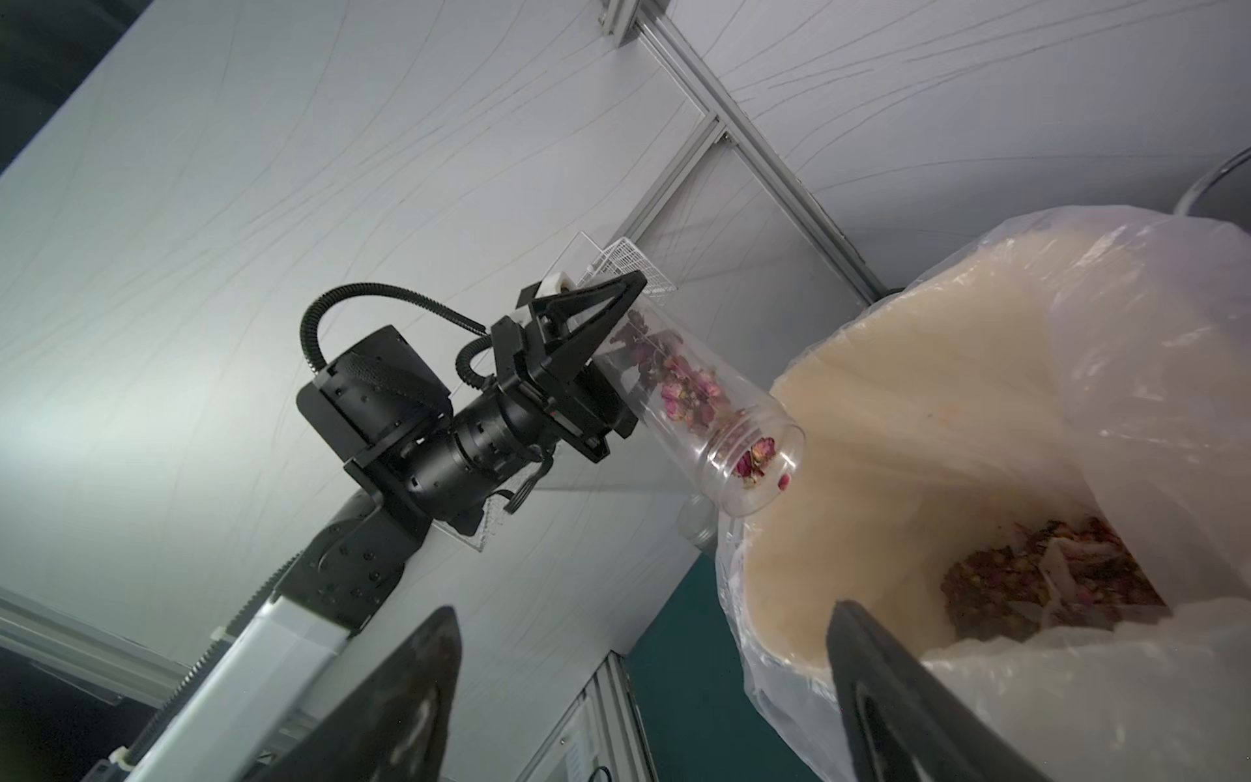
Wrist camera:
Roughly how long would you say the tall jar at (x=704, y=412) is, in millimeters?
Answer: 129
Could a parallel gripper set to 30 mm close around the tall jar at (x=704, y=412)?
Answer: Nope.
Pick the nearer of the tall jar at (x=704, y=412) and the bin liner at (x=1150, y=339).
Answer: bin liner
